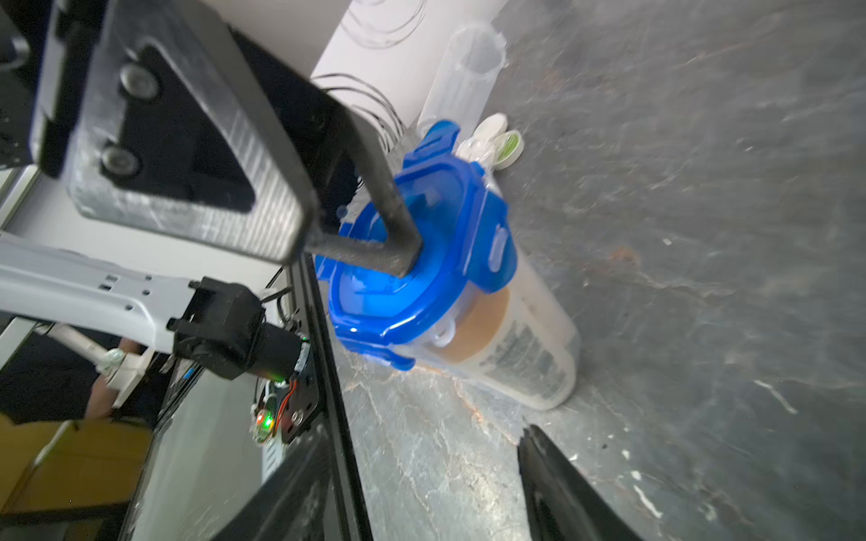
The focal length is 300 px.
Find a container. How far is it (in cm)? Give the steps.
Location: (473, 59)
Edge pixels: (436, 73), (489, 94)
Size in the image = √((489 - 436)² + (94 - 73)²) = 57 px
Actual size ≈ 7.7 cm
Depth = focal length · actual size / size in the image = 300 · 7.7 / 57 = 40.5 cm
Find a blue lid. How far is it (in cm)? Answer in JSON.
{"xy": [383, 309], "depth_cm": 11.1}
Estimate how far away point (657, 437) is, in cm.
15.6
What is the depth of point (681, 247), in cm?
18.9
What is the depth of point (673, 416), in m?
0.156
